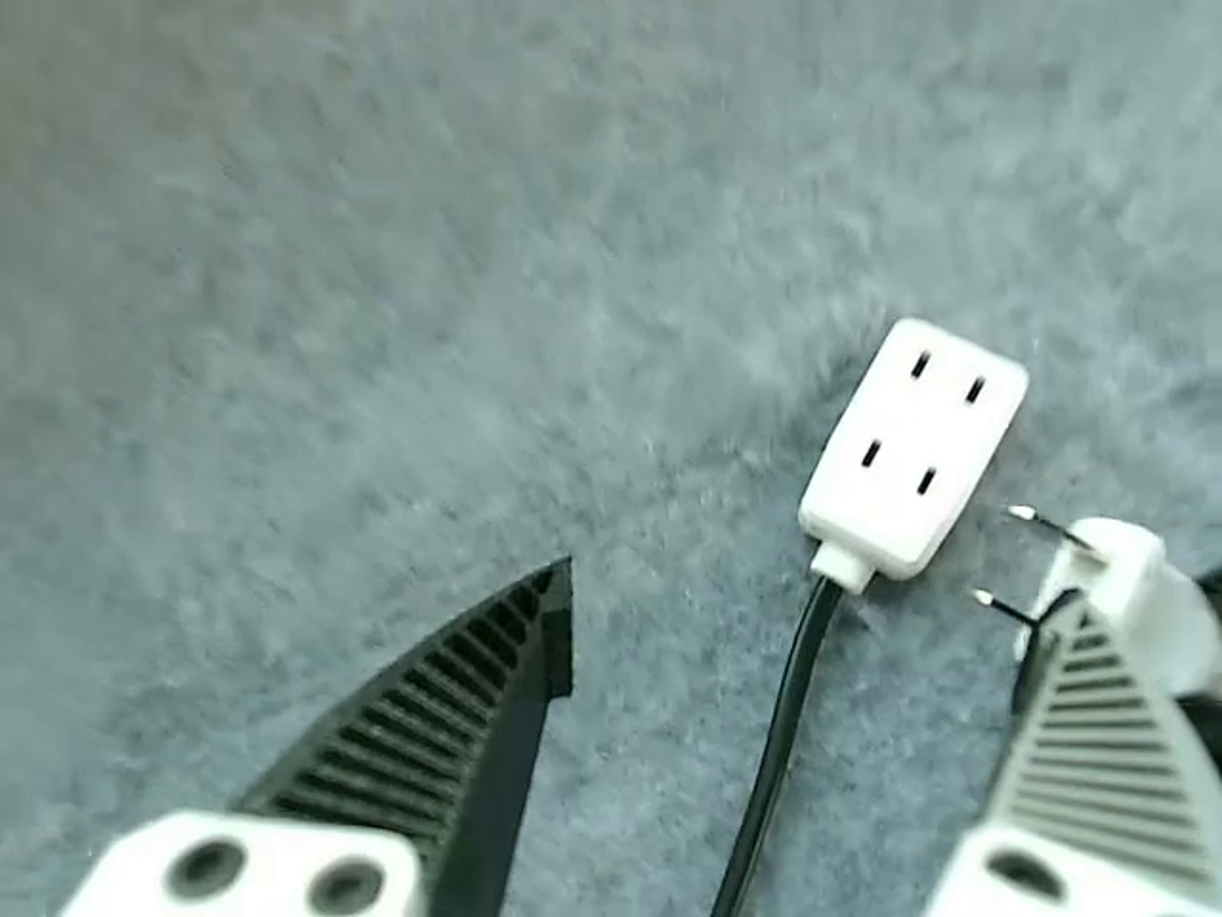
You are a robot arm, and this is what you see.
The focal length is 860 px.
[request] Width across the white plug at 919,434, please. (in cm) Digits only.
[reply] 2.9
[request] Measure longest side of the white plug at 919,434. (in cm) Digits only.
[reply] 5.6
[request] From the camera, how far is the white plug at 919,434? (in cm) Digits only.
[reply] 17.7
